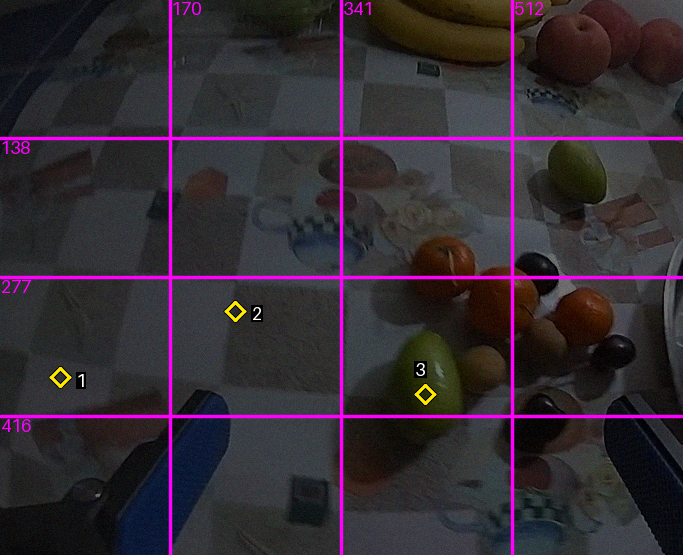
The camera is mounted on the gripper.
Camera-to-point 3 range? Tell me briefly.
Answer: Approximately 0.202 m.
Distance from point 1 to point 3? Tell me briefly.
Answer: About 0.210 m, straight-line.
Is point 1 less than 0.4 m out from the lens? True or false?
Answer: True.
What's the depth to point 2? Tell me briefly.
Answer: I'd estimate 0.255 m.
